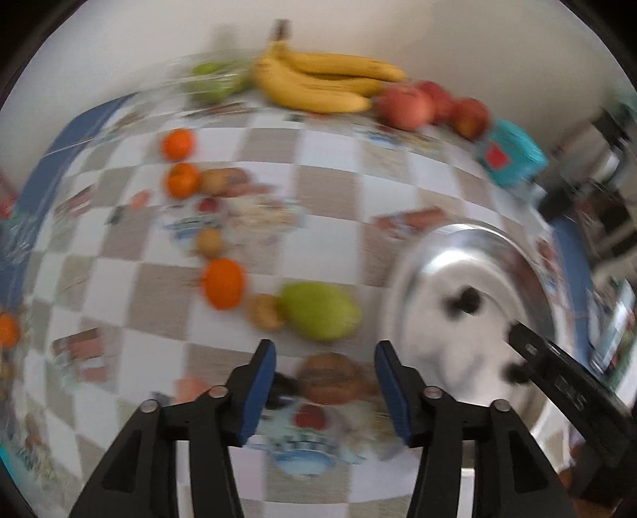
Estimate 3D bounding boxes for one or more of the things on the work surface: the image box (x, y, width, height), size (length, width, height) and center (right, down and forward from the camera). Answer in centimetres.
orange fruit: [202, 258, 44, 52], [3.1, 3.0, 3.1], [-6.6, 2.0, 16.7] cm
orange fruit: [165, 163, 36, 36], [3.4, 2.9, 2.8], [-13.0, -7.5, 20.3] cm

